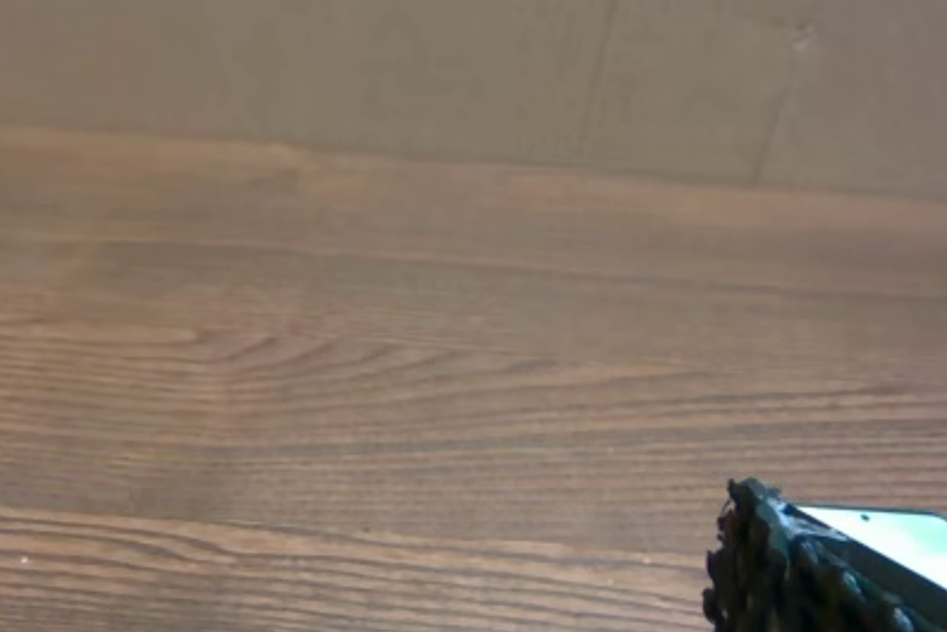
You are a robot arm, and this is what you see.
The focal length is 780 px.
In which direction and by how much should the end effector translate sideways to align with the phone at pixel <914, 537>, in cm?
22.0 cm to the right, approximately.

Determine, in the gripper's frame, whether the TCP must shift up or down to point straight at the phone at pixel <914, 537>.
It's down in the gripper's frame.

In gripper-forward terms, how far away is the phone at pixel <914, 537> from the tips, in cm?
That'd be 15.3 cm.

